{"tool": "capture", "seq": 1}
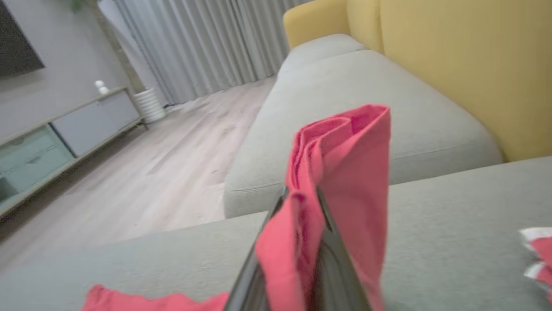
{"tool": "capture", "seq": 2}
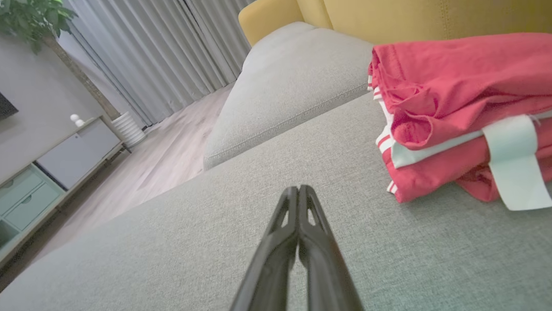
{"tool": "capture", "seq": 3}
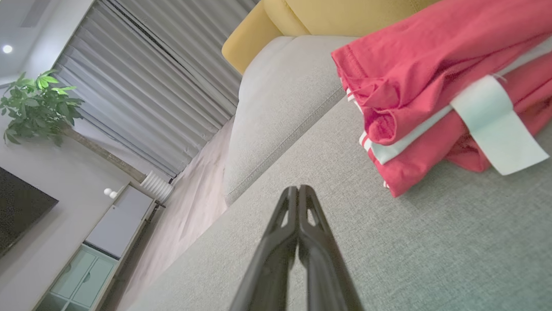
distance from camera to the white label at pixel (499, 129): 13.7 centimetres
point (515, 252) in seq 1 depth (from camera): 18.8 centimetres
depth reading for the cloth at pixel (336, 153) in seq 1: 11.6 centimetres
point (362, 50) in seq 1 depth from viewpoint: 129.0 centimetres
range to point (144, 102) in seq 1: 305.6 centimetres
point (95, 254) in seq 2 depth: 36.1 centimetres
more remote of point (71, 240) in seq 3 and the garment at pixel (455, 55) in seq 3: Point (71, 240) in seq 3
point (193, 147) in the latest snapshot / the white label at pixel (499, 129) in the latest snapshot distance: 401.9 centimetres
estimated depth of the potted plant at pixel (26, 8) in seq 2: 245.7 centimetres
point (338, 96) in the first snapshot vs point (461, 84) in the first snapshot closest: Point (461, 84) in the first snapshot
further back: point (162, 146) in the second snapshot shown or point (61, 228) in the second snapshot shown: Point (162, 146) in the second snapshot shown
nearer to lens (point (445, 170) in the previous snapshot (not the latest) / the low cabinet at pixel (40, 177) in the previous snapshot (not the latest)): Point (445, 170) in the previous snapshot (not the latest)
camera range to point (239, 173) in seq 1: 55.6 centimetres
